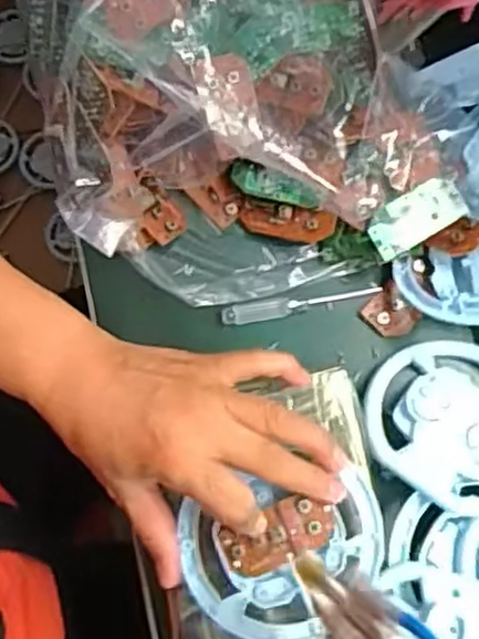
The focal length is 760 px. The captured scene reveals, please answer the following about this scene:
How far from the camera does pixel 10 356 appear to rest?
37.9 cm

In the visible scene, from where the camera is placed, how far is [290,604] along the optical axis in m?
0.406

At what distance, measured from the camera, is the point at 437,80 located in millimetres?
453

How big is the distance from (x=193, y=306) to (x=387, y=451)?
0.472 ft

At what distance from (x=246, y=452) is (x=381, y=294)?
14.9 cm

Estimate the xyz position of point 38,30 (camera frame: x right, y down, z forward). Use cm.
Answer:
(-11.8, -17.0, 43.1)

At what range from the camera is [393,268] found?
1.541ft

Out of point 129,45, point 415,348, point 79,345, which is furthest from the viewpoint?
point 415,348

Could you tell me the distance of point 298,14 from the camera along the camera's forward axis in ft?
1.427

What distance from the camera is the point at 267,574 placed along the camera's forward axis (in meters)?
0.412

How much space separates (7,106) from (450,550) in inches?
42.58

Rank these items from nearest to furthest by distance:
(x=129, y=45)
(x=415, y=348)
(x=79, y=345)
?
(x=79, y=345), (x=129, y=45), (x=415, y=348)

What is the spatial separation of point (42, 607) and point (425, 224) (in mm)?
332

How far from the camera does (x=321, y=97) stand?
43.7cm

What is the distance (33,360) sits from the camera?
1.248 ft

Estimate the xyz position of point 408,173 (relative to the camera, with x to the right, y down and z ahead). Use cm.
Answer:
(10.4, -9.0, 46.4)

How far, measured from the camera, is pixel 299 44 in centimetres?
43.3

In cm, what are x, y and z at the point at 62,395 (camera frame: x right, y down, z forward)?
(-9.0, 3.8, 38.1)

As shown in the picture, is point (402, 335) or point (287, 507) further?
point (402, 335)

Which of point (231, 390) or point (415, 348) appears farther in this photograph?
point (415, 348)

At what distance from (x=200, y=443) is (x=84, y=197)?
15.0 centimetres

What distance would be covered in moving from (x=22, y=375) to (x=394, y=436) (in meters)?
0.216
